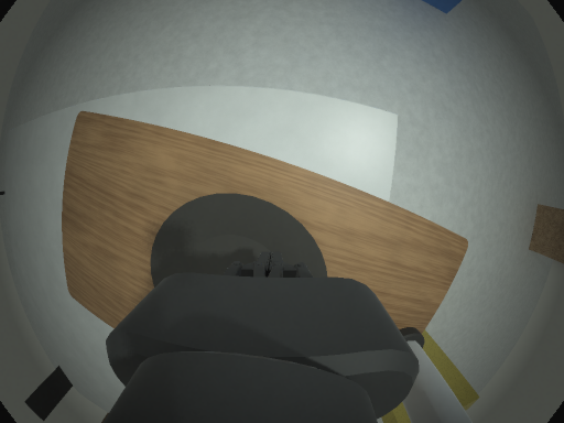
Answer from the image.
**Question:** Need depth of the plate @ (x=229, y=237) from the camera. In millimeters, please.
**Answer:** Approx. 229 mm.

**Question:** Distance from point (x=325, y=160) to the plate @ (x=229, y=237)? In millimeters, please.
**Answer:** Approx. 135 mm.

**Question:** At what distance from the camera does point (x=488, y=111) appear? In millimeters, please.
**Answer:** Approx. 956 mm.

